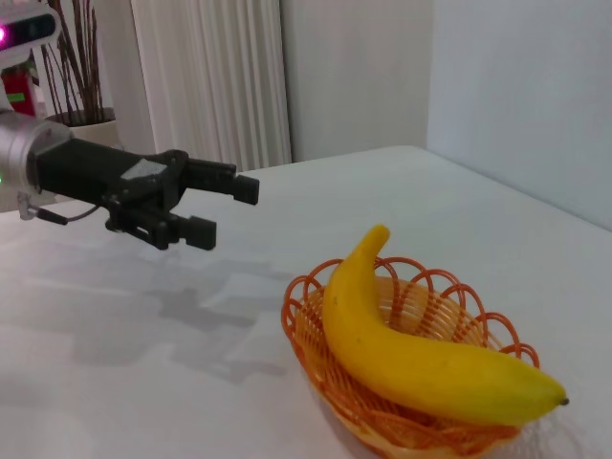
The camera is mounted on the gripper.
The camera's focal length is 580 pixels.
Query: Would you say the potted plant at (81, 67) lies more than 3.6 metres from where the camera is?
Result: no
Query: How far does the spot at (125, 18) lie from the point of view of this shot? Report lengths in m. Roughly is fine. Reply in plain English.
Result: Along the camera's viewing axis, the spot at (125, 18) is 1.7 metres out.
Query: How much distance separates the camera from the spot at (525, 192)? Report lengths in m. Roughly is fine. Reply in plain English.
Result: Seen from the camera, the spot at (525, 192) lies at a depth of 0.6 metres.
